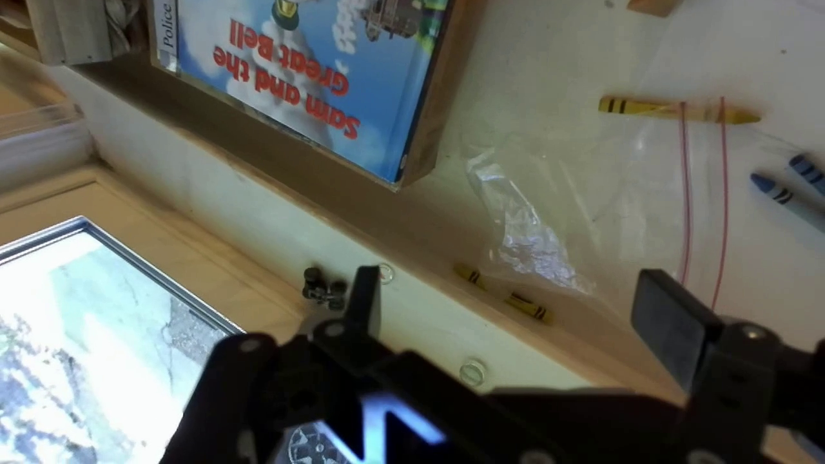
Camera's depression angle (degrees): 51
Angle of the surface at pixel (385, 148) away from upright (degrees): 88
